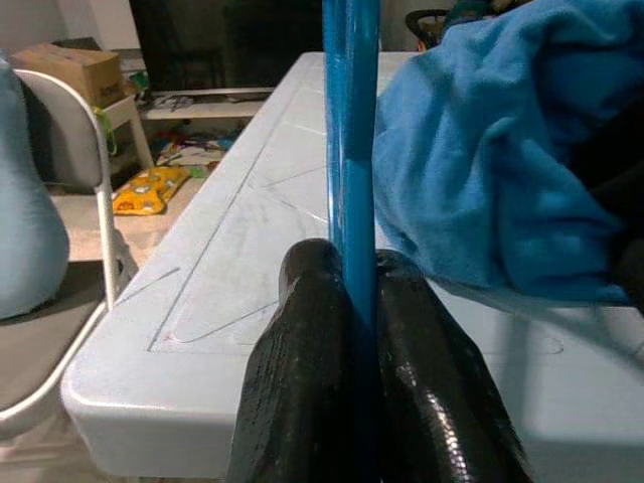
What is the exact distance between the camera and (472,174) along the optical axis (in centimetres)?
16.5

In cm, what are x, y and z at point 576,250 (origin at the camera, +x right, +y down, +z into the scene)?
(10.0, 0.3, 16.5)

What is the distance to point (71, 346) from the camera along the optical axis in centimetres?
59.6

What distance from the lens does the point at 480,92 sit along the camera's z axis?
0.163 meters

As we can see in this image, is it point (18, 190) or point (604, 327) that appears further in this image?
point (18, 190)

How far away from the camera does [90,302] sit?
2.213 feet

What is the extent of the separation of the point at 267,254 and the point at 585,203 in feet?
0.476

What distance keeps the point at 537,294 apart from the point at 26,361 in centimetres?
65.9

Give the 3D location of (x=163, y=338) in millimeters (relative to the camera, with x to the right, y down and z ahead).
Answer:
(-68, 40, 169)

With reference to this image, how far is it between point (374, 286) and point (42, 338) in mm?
697

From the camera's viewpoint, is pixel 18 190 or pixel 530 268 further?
pixel 18 190

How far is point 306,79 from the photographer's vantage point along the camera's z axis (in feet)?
1.883

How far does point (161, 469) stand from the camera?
6.34 inches

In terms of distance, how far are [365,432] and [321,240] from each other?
0.040 meters

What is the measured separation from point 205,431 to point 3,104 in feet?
2.313

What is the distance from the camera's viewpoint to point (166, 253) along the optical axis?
0.721ft

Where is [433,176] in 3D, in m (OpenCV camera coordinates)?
(0.044, -0.027, 0.171)

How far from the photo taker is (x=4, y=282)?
0.621 meters

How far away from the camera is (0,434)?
50.4cm

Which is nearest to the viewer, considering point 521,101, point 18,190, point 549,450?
point 549,450

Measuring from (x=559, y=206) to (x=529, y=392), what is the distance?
0.235ft

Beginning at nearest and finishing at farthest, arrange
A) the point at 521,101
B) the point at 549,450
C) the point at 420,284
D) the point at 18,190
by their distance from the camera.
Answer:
the point at 420,284 < the point at 549,450 < the point at 521,101 < the point at 18,190
